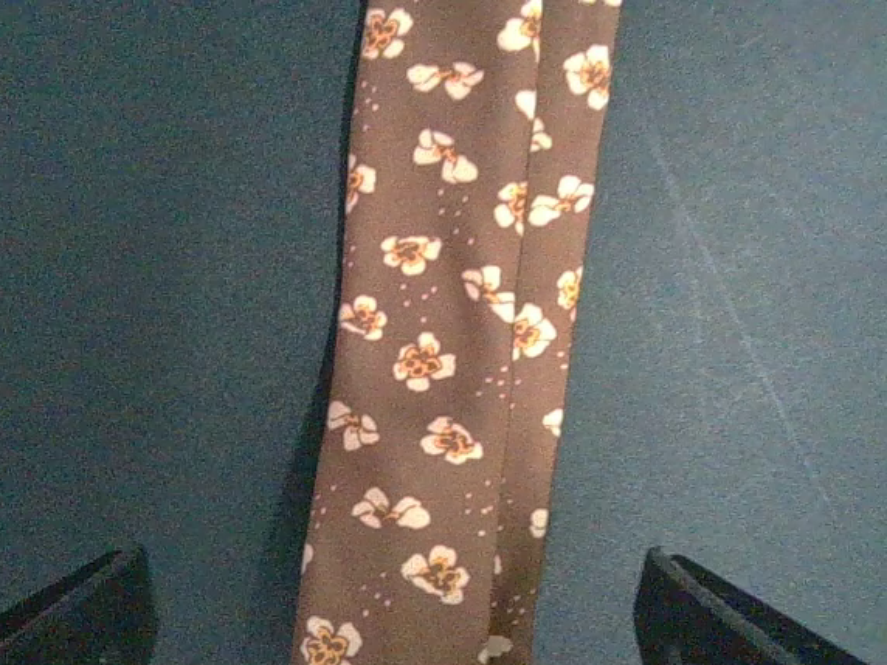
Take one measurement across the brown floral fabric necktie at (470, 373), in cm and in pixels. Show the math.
Physical size ~ 4.4 cm
Edges: (337, 358), (565, 384)
Size in pixels = sqrt((565 - 337)**2 + (384 - 358)**2) = 229 px
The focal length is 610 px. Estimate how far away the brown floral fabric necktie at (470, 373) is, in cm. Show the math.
Distance = focal length * physical size / size in pixels = 610 * 4.4 / 229 = 11.7 cm
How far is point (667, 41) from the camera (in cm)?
11.7
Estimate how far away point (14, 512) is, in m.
0.125
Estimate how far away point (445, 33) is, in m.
0.109
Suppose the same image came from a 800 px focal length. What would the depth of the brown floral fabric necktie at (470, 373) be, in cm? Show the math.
Distance = focal length * physical size / size in pixels = 800 * 4.4 / 229 = 15.4 cm
